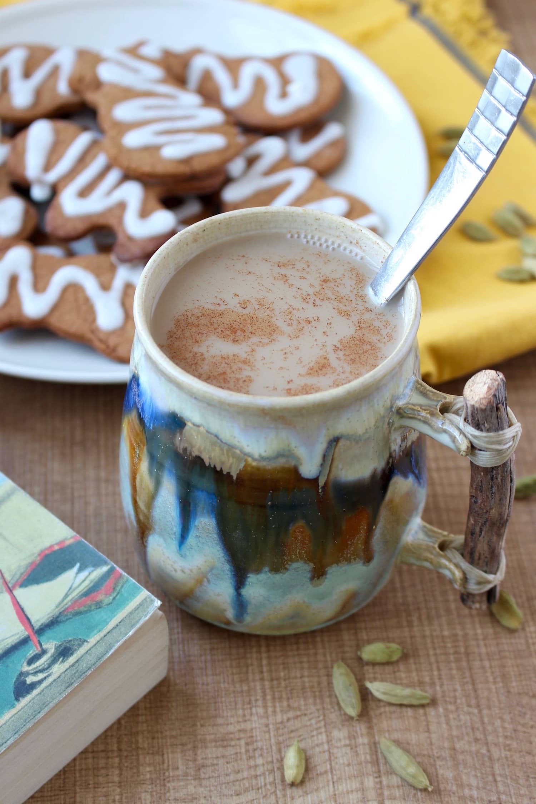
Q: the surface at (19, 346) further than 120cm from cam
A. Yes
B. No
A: B.
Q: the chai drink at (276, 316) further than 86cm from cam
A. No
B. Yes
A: A.
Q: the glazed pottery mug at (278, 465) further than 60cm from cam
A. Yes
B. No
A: B.
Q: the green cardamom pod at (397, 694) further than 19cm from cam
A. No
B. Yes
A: B.
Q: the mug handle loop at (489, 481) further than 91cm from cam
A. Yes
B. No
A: B.
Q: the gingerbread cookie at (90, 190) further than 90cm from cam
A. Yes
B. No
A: B.
